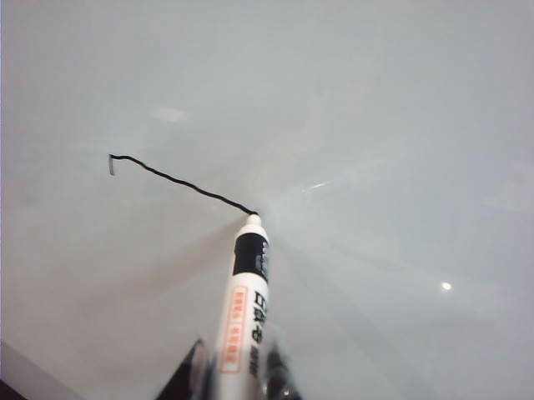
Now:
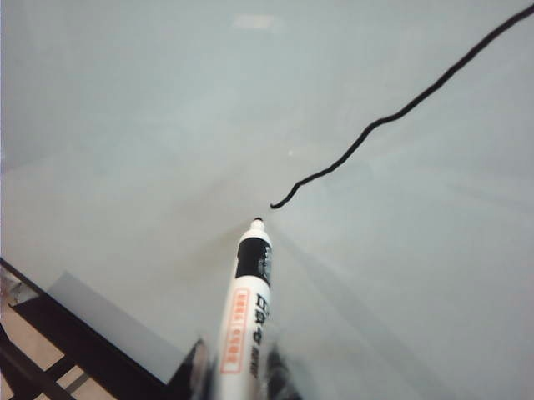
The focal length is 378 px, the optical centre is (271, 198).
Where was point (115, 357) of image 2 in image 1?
out of view
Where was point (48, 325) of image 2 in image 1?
out of view
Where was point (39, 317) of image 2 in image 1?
out of view
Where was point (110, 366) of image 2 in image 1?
out of view
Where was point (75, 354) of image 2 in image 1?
out of view
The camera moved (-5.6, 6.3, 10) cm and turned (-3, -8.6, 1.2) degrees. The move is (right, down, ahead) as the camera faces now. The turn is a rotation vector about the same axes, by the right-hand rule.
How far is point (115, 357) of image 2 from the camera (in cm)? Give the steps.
Match in image 1: out of view, so can't triangulate
Estimated depth: about 42.2 cm
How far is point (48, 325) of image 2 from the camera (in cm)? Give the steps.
Match in image 1: out of view, so can't triangulate
Estimated depth: about 45.5 cm
